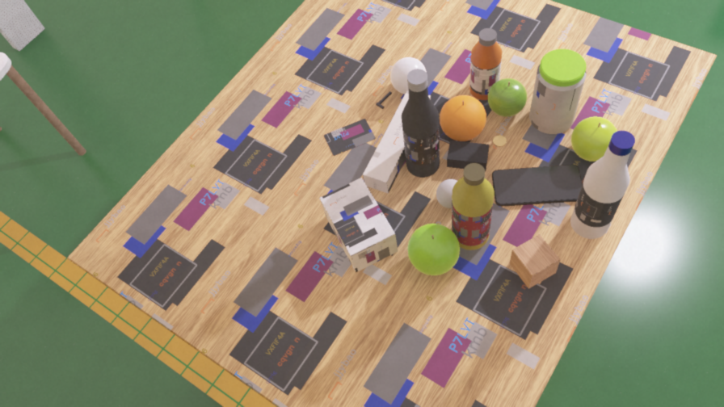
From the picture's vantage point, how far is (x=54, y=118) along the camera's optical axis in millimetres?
1996

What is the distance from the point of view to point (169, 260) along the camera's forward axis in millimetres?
1078

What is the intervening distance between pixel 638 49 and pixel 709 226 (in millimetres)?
803

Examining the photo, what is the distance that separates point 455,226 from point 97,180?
1.531 meters

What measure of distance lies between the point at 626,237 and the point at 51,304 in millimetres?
1708

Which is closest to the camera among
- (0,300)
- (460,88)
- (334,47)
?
(460,88)

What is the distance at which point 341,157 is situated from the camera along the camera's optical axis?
114.4 centimetres

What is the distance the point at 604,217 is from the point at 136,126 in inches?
68.39

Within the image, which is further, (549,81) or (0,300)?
(0,300)

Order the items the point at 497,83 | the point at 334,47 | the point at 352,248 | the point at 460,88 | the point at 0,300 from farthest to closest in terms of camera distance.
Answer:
the point at 0,300 > the point at 334,47 > the point at 460,88 > the point at 497,83 > the point at 352,248

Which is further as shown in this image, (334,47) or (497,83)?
(334,47)

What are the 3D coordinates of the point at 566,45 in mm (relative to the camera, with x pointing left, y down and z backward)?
(-398, -309, -1213)

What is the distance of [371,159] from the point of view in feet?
3.568

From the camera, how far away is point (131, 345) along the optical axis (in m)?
1.780

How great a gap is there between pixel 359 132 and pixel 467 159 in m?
0.214

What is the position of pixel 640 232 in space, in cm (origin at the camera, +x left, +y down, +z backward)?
(-79.1, 8.1, -176.5)

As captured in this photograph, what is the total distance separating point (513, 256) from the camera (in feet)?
3.163

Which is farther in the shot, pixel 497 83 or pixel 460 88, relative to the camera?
pixel 460 88

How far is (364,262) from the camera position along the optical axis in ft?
3.307

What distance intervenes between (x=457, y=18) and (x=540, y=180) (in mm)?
424

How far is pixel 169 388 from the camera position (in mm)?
1702

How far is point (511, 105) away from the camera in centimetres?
109.8

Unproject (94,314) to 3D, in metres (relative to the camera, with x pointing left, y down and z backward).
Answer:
(0.793, 0.330, -1.844)
